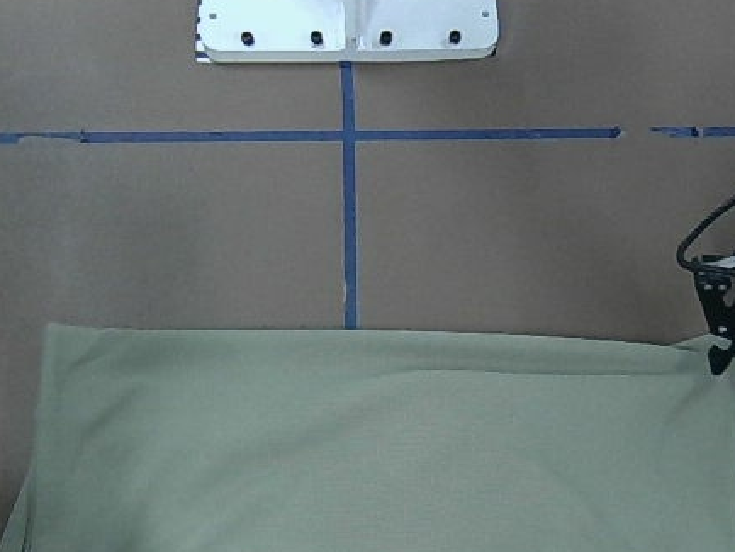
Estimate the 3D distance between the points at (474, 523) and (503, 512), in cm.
2.4
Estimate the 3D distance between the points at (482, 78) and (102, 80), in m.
0.33
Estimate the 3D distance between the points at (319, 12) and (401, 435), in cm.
41.1
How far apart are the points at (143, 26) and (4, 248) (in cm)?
25.0
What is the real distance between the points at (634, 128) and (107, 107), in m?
0.45
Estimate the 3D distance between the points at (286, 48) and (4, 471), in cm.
43.9
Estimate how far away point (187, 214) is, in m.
0.96
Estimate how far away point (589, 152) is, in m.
1.01
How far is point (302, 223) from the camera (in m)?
0.96
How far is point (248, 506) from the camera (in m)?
0.84
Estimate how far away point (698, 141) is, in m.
1.01
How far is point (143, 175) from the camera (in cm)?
97.2
